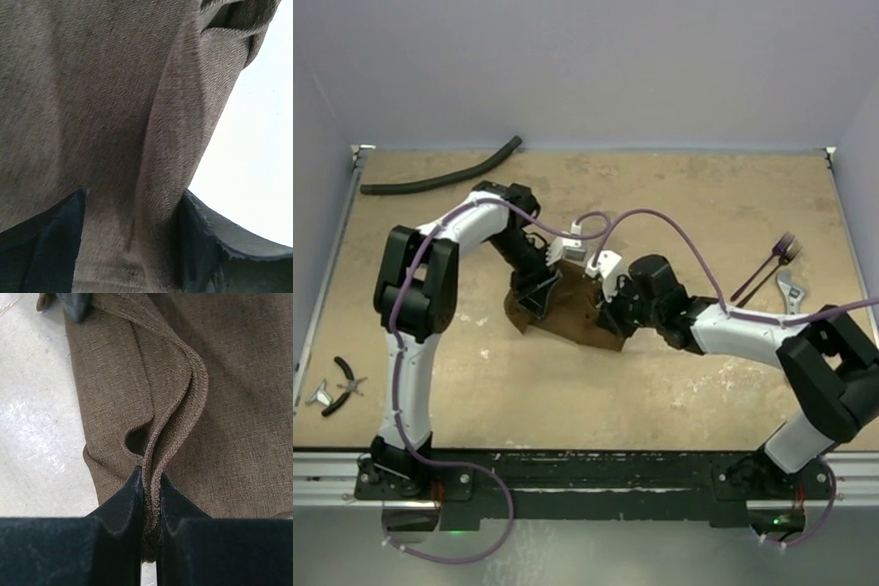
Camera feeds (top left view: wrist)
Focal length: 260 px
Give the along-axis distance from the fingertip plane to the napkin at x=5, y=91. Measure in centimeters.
1.2 centimeters
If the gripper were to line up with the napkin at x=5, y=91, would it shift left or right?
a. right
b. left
b
